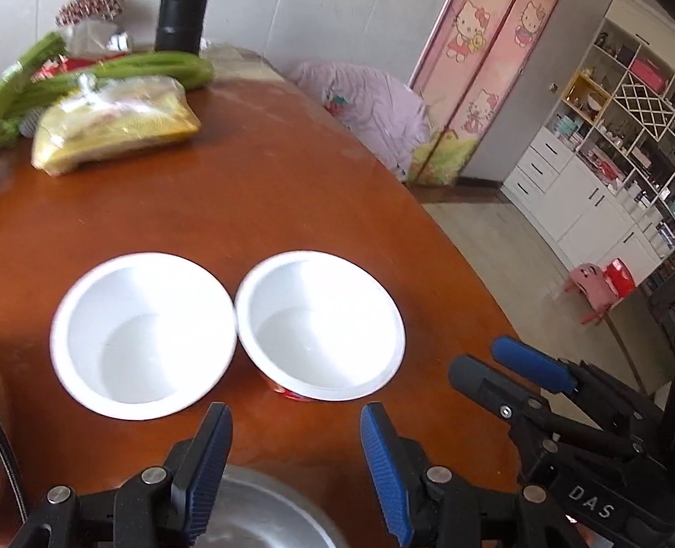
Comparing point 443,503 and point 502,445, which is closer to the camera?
point 443,503

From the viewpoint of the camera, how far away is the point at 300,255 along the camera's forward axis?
231 millimetres

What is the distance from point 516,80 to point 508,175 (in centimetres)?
112.1

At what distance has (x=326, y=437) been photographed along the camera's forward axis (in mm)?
205

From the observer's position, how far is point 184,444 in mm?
83

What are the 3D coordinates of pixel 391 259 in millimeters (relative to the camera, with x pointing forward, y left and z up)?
(350, -57, 16)

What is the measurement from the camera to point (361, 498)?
0.182 metres

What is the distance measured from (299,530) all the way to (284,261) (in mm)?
166

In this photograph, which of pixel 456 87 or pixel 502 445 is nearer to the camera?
pixel 502 445

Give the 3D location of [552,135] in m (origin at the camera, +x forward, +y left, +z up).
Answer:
(2.217, -1.822, 1.227)

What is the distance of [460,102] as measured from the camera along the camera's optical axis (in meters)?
1.686

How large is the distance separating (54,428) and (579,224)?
3.093 metres

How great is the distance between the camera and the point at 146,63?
0.420 metres

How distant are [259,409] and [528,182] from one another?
3069 mm

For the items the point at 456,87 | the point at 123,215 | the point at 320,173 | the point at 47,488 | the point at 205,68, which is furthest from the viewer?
the point at 456,87

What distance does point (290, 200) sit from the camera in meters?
0.361

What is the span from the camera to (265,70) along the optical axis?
27.60 inches

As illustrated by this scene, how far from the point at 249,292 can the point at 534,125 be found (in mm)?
2932

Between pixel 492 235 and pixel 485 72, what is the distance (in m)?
1.125

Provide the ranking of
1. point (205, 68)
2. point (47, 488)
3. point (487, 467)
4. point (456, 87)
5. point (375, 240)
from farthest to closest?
point (456, 87) > point (205, 68) > point (375, 240) > point (487, 467) > point (47, 488)

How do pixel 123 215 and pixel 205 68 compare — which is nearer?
pixel 123 215

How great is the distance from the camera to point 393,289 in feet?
1.053

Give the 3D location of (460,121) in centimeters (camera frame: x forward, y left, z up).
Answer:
(181.9, -76.8, 95.8)
